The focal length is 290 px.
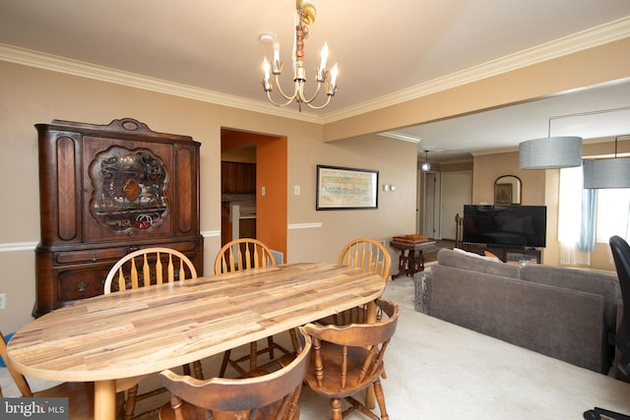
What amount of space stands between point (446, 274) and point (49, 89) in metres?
3.91

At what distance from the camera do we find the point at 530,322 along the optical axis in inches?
94.3

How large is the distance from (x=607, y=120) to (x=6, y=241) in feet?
22.5

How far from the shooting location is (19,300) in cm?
238

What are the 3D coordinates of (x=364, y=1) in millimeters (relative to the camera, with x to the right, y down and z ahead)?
(290, -1217, 1718)

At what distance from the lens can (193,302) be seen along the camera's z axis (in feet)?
4.75

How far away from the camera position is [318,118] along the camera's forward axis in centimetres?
414

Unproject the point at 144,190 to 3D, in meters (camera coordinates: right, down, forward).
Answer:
(-1.52, -0.17, 2.62)

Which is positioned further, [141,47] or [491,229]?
[491,229]

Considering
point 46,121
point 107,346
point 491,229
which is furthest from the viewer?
point 491,229

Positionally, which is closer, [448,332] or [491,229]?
[448,332]

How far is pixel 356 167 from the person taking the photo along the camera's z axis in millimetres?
4602

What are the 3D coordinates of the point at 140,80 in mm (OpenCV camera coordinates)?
(-1678, -1248, 2828)

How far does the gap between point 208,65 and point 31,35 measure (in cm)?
120

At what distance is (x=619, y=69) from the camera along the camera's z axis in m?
1.90

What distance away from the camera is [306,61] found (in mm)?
2480

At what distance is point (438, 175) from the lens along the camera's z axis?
8.50 m

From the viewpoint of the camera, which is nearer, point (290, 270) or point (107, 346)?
point (107, 346)

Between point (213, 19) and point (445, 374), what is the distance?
2890 mm

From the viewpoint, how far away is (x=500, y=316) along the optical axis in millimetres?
2572

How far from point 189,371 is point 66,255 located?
1323 mm

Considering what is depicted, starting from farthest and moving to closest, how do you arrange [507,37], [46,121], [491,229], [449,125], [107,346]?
[491,229]
[449,125]
[46,121]
[507,37]
[107,346]

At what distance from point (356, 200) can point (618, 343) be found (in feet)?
10.7
